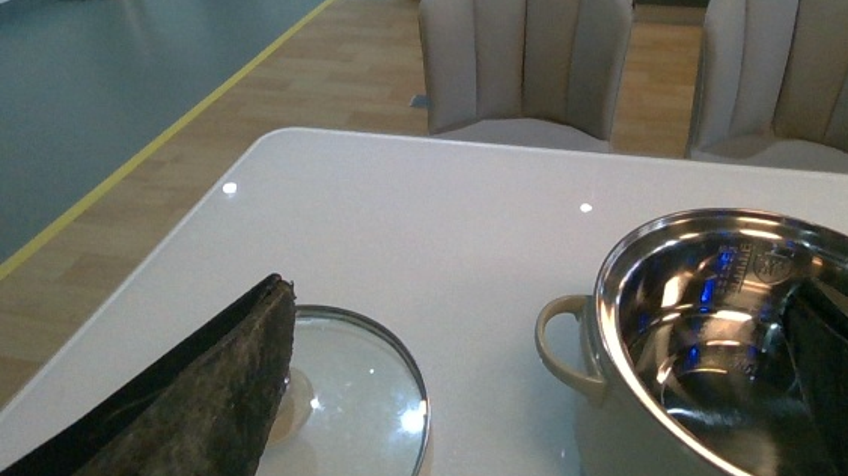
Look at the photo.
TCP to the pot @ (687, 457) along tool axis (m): 0.11
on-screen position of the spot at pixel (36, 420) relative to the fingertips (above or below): below
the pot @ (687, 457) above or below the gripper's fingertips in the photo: below
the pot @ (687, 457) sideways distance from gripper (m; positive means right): 0.10
